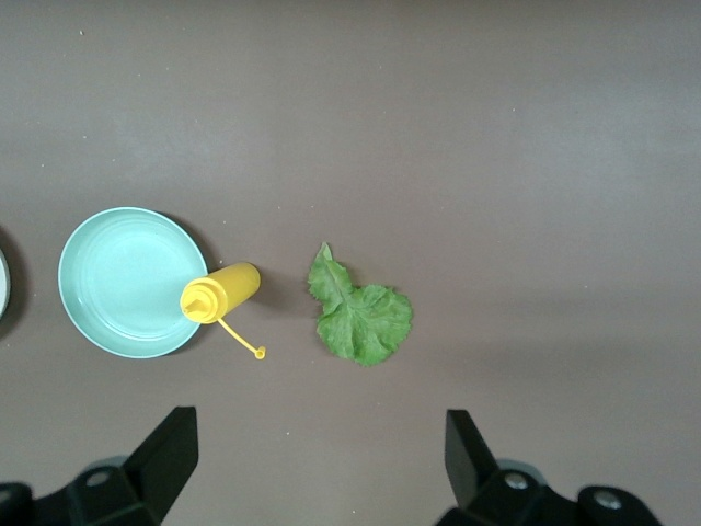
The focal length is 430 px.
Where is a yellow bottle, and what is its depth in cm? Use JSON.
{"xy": [210, 296], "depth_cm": 41.3}
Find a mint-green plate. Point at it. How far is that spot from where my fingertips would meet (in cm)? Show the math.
Where the fingertips would meet: pixel (325, 419), depth: about 16.4 cm
Mint-green plate: pixel (127, 265), depth: about 55.9 cm
Forward = object depth - fingertip depth = 55.9 - 16.4 = 39.5 cm
Right of the fingertips: about -28.9 cm
Down from the fingertips: about -5.9 cm
Total distance = sqrt(forward^2 + right^2 + down^2) = sqrt(39.5^2 + (-28.9)^2 + (-5.9)^2) = 49.3 cm
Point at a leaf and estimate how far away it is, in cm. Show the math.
Position in the image: (364, 323)
Edges: (310, 285), (398, 343)
Size in pixels = sqrt((398 - 310)^2 + (343 - 285)^2) = 105 px
Real size: about 13.9 cm
Distance = focal length * real size / size in pixels = 430 * 13.9 / 105 = 56.9 cm
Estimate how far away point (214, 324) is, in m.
0.57
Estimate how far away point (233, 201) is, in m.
0.55
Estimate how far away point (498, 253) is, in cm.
54.5
